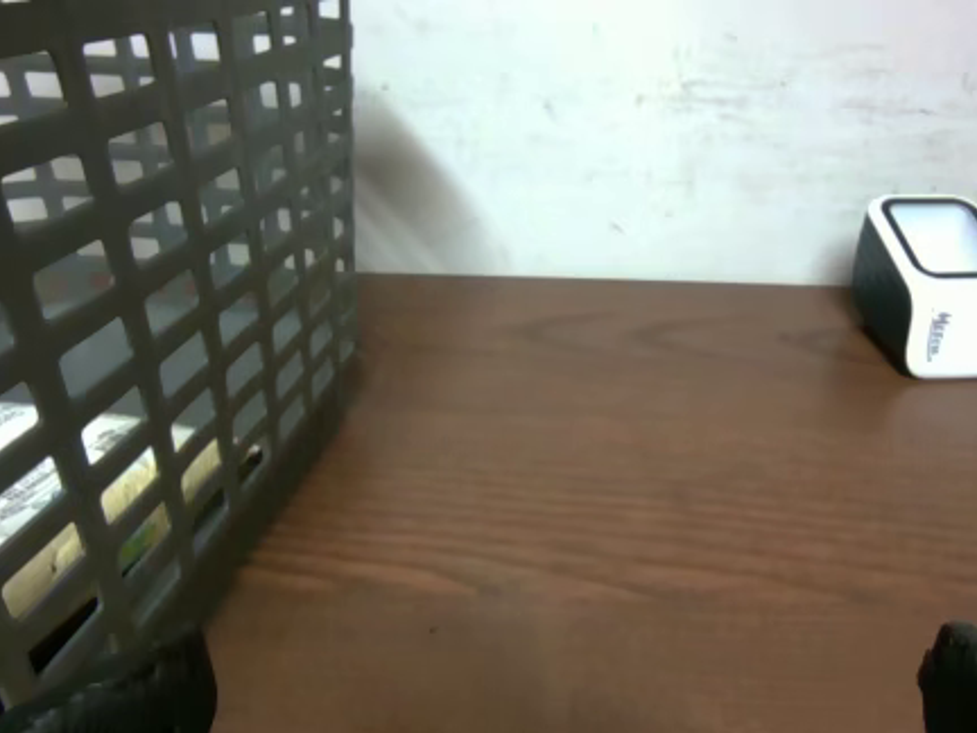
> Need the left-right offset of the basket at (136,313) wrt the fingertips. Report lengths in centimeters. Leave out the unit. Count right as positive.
-12
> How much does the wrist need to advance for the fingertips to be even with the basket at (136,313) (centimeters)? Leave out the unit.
13
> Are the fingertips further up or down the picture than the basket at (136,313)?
down
